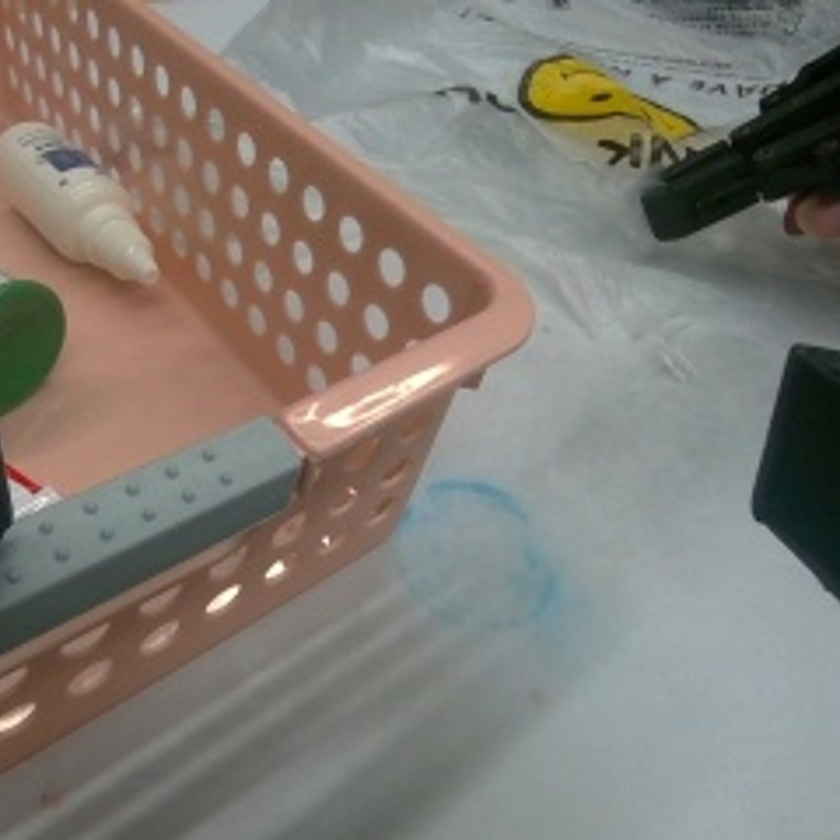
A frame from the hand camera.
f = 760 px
how wide would u say the little white dropper bottle at (61,190) is
Roughly is fine. The span of the little white dropper bottle at (61,190) from edge to edge is 30 mm.
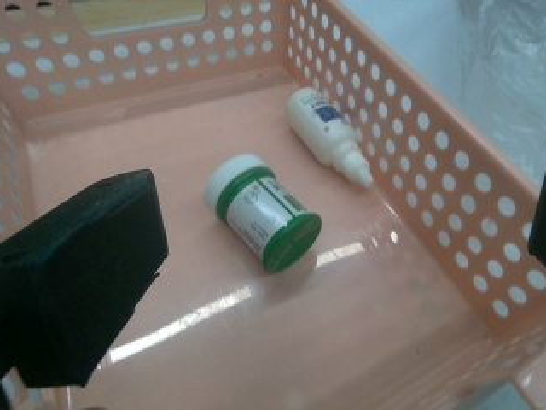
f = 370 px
how wide would u say the small jar at (248,199) is
Roughly is fine. The span of the small jar at (248,199) from edge to edge is 32 mm.
